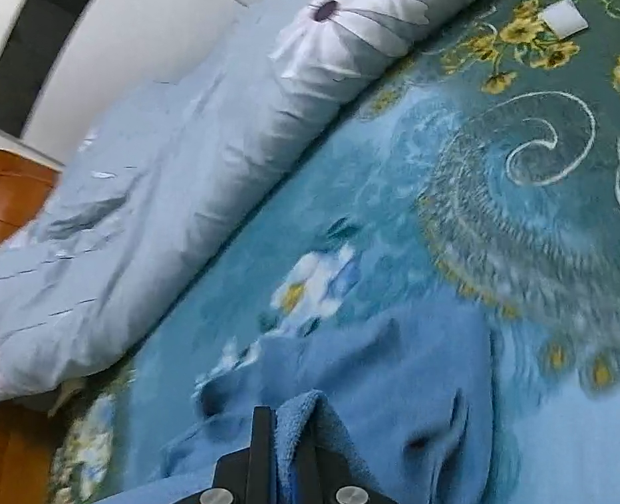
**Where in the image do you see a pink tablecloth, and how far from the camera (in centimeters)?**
This photo doesn't show any pink tablecloth.

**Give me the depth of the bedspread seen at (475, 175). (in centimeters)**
The bedspread seen at (475, 175) sits 25.4 centimeters from the camera.

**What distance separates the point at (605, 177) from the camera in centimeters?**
Along the camera's viewing axis, the point at (605, 177) is 17.9 centimeters out.

